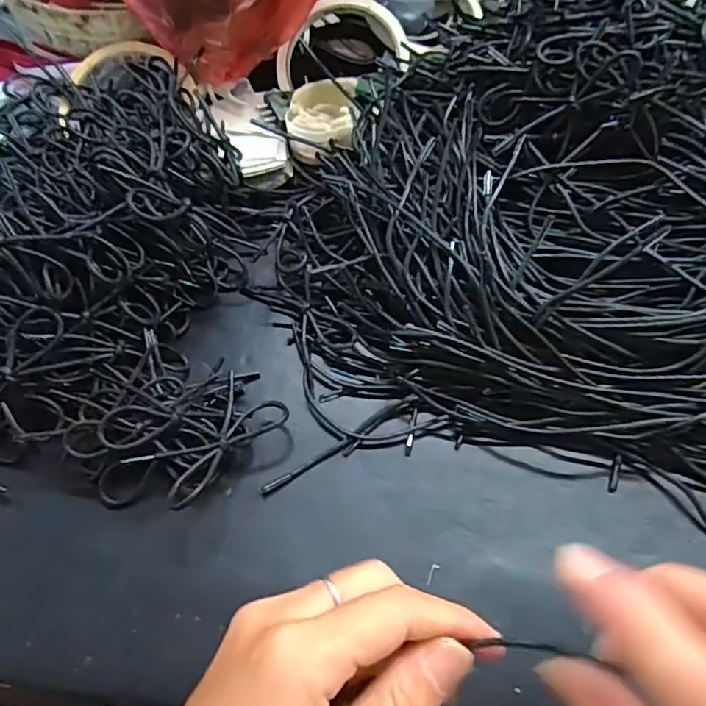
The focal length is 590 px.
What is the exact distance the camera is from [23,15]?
41.0 centimetres

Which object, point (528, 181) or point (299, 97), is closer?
point (528, 181)

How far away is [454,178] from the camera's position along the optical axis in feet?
1.075

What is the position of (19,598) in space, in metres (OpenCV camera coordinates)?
(-0.161, 0.119, 0.284)

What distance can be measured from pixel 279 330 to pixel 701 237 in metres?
0.242

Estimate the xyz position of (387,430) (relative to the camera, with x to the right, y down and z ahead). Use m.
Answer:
(0.019, 0.041, 0.313)

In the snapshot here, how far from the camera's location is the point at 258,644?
6.71 inches

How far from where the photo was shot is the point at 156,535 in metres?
0.282

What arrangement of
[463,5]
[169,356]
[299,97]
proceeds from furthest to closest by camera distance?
[463,5], [299,97], [169,356]

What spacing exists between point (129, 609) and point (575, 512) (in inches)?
8.54

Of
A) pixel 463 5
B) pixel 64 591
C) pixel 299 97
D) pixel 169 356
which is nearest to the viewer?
pixel 64 591

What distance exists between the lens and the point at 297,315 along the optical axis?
1.105 ft

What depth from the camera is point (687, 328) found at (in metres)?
0.292

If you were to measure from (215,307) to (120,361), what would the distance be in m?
0.064

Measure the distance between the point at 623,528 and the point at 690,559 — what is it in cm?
3.3

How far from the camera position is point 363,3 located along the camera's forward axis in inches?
16.26

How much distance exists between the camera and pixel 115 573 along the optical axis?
27.7cm

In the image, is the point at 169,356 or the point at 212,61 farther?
the point at 212,61

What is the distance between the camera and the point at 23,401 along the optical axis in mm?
297

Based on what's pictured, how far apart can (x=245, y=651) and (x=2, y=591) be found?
0.183m

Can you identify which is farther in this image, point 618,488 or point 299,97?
point 299,97

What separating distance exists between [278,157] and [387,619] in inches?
11.74

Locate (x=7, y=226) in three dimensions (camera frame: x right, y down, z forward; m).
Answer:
(-0.171, -0.063, 0.291)
